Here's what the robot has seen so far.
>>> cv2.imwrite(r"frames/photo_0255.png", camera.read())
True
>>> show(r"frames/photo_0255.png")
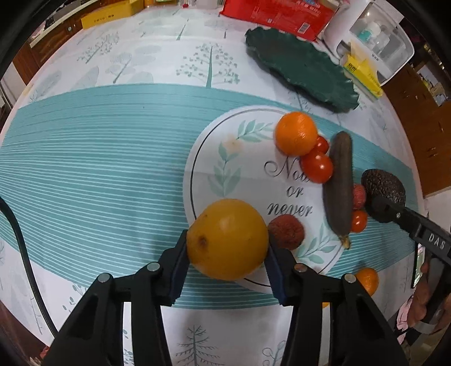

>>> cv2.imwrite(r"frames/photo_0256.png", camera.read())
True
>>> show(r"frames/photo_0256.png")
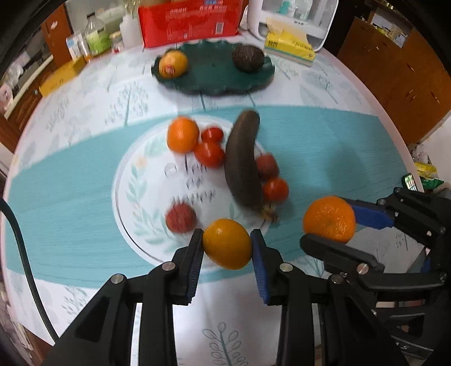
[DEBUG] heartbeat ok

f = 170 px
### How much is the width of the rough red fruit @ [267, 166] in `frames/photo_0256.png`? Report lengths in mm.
23 millimeters.

